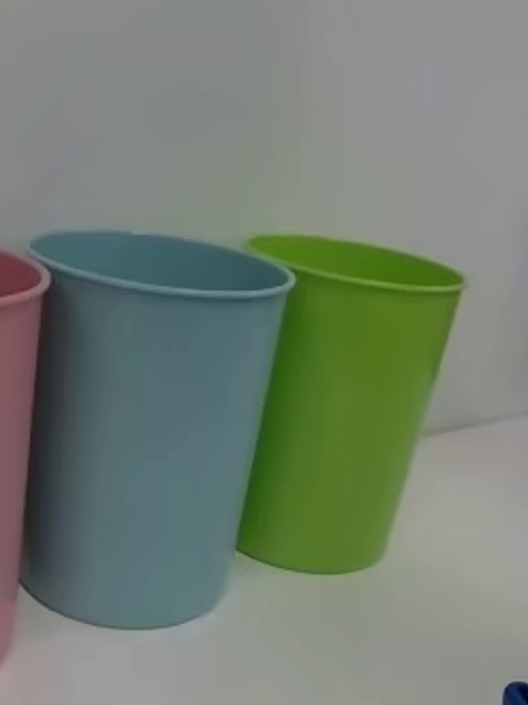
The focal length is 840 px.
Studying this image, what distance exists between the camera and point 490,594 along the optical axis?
0.640 metres

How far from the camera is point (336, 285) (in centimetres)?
56.9

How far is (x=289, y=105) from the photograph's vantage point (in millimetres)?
681

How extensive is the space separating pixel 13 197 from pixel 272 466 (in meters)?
0.256

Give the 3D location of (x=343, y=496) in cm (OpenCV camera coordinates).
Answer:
(5.8, 10.6, 61.2)

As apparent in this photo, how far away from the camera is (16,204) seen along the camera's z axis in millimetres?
557

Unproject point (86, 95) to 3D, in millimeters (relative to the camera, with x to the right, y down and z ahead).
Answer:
(-116, -165, 566)

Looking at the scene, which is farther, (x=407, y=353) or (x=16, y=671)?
(x=407, y=353)

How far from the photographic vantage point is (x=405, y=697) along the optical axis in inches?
19.56

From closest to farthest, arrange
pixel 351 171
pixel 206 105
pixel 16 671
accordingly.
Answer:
pixel 16 671 → pixel 206 105 → pixel 351 171

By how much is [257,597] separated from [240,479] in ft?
0.341

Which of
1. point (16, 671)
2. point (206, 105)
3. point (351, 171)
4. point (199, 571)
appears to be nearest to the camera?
point (16, 671)

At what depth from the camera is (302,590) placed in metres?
0.602

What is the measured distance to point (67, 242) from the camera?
57.1 centimetres

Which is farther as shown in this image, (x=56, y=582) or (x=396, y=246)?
(x=396, y=246)

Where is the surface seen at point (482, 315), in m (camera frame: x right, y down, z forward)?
(0.234, -0.037, 0.945)

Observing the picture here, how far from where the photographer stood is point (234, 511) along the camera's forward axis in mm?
545

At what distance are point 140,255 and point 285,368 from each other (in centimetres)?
13.0

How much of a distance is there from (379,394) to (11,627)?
0.957 feet

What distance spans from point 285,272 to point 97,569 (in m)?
0.225

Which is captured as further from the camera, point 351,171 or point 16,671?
point 351,171

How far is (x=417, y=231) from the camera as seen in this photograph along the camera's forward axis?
0.825 meters

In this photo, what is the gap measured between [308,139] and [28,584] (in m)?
0.408
